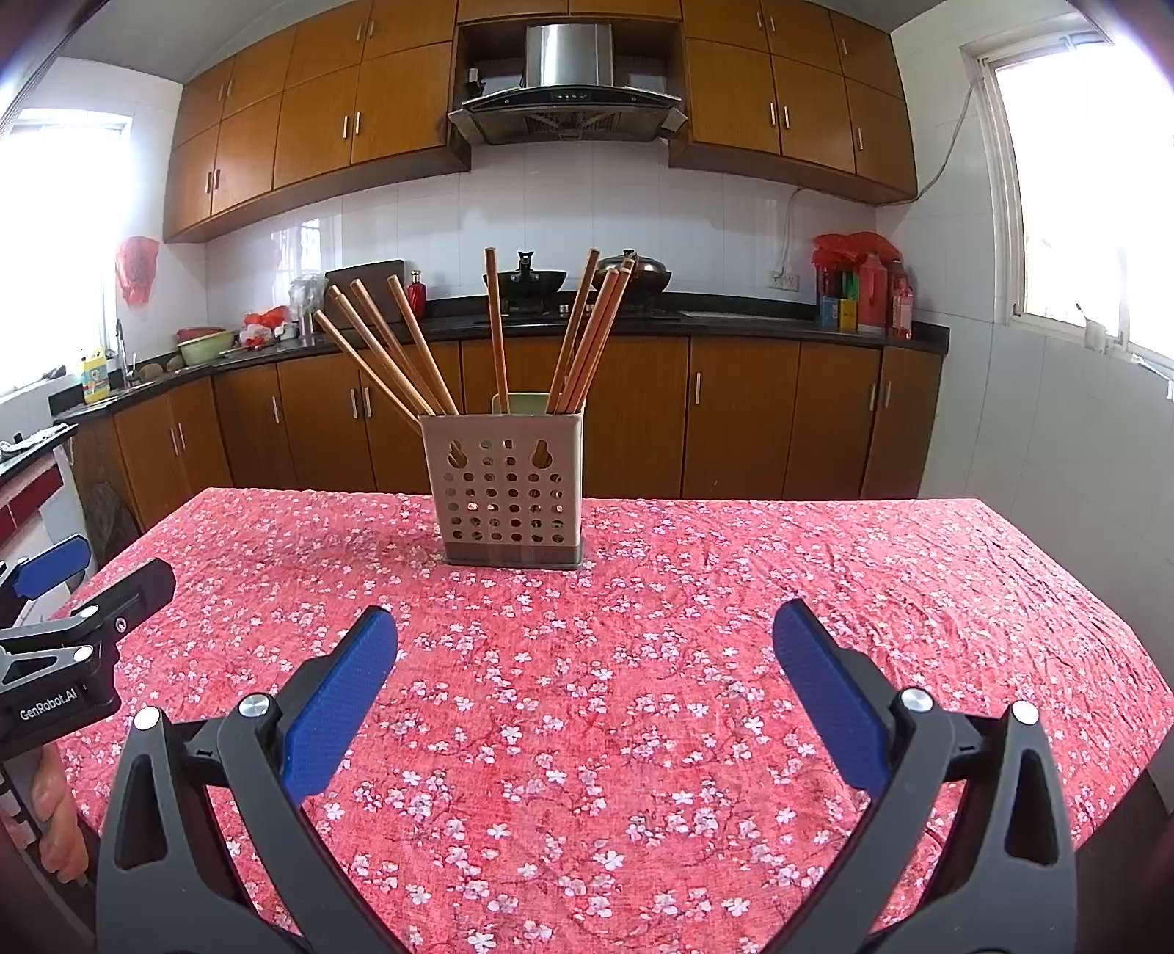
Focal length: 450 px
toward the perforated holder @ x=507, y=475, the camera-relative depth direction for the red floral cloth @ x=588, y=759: farther
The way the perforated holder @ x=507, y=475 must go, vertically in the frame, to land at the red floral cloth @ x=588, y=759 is down.
